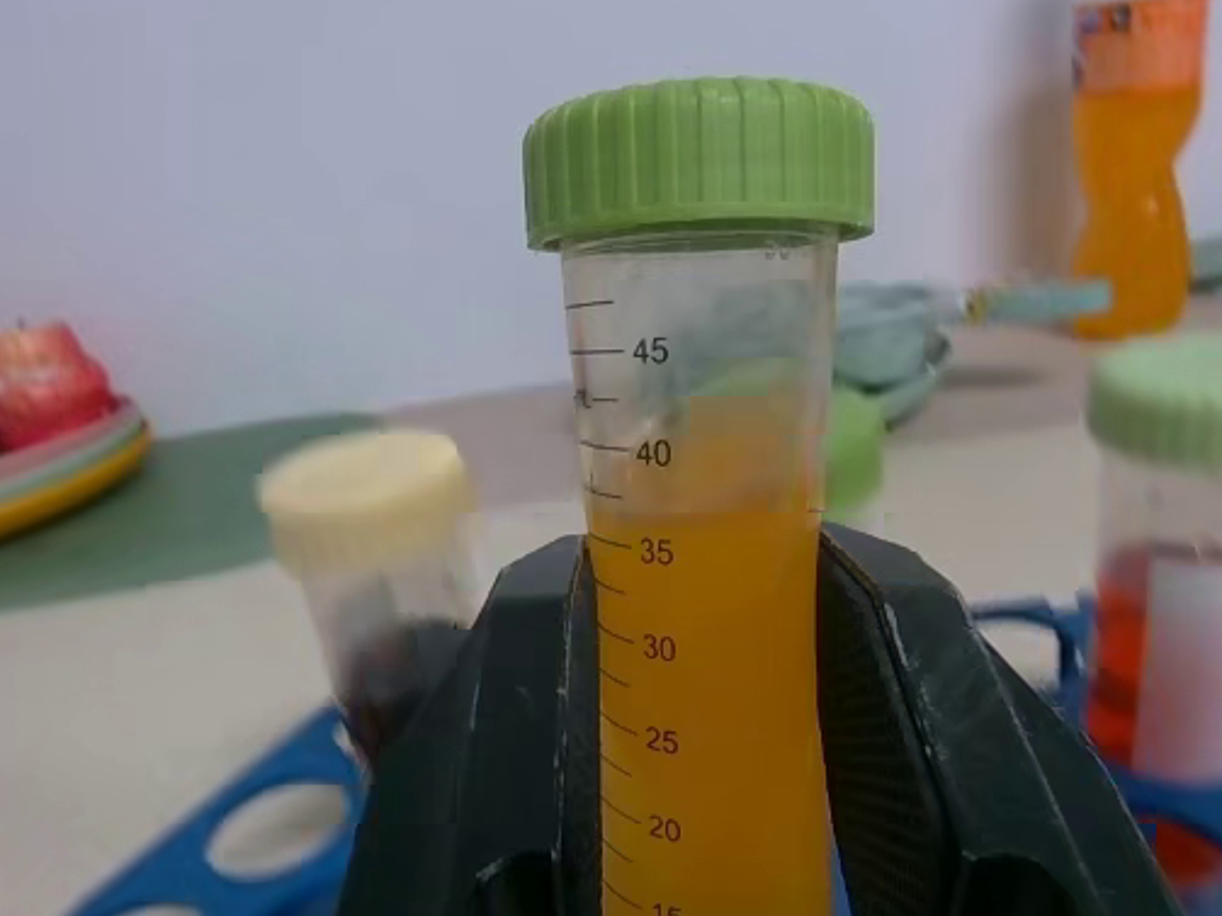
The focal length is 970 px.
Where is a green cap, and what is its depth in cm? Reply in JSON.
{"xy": [705, 146], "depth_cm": 7.8}
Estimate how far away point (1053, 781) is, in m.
0.061
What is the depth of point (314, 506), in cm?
15.6
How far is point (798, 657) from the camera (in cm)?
9.3
